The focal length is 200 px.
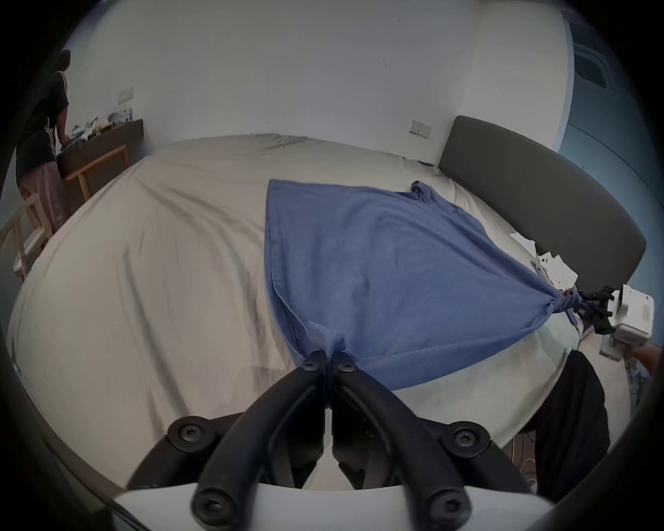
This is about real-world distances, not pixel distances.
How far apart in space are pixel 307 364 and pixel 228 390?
12.3 centimetres

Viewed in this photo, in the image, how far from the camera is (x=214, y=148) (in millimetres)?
717

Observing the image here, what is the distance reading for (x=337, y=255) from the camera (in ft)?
0.944

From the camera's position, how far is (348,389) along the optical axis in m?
0.069

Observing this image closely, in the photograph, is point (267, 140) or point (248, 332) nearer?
point (248, 332)

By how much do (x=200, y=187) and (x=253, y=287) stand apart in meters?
0.379

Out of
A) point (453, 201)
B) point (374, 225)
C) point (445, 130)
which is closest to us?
point (374, 225)

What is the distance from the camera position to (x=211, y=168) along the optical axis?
1.689ft

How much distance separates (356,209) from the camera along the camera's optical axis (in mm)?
394

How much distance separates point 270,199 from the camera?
0.397 meters

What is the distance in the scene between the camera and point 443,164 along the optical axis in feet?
4.035

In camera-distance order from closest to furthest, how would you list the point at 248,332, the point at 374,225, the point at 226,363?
the point at 226,363 → the point at 248,332 → the point at 374,225

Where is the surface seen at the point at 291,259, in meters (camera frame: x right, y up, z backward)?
(-0.057, 0.010, -0.266)

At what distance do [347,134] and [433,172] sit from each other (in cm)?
61.9

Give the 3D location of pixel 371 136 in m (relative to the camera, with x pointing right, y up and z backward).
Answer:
(0.270, 0.888, -1.135)

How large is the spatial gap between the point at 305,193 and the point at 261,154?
447 mm

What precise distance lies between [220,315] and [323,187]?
1.248ft

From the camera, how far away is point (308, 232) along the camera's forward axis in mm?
316

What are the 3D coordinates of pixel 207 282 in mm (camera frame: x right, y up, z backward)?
(-162, -20, -223)

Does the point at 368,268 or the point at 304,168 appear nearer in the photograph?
the point at 368,268

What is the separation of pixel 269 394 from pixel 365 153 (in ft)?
3.939

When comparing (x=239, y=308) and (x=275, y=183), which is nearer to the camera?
(x=239, y=308)

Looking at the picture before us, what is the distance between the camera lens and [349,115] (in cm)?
101.8
